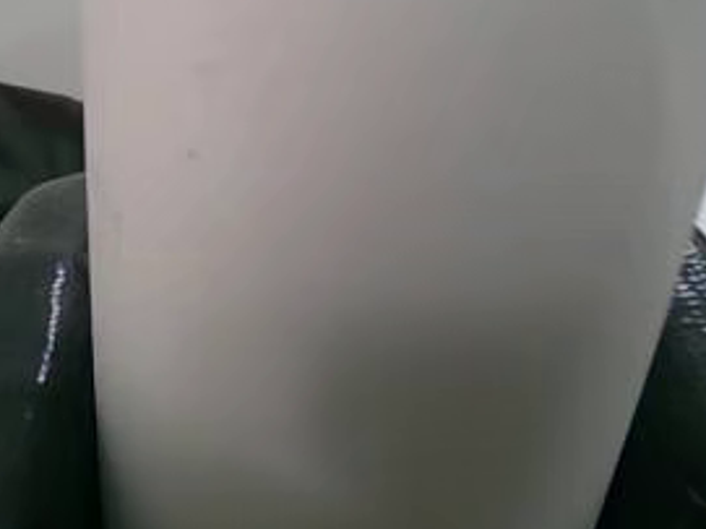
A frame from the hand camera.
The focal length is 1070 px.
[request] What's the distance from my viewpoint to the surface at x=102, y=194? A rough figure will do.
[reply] 6 cm.
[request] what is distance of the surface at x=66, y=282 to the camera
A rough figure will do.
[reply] 7 cm.
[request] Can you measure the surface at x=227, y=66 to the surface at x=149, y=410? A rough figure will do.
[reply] 2 cm.
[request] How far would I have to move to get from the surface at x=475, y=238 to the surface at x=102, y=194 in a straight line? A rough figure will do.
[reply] 2 cm.
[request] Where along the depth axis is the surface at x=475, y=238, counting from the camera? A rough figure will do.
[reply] 5 cm.
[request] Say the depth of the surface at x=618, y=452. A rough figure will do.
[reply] 7 cm.
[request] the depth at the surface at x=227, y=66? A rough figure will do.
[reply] 5 cm.
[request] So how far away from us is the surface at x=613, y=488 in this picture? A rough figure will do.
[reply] 7 cm.
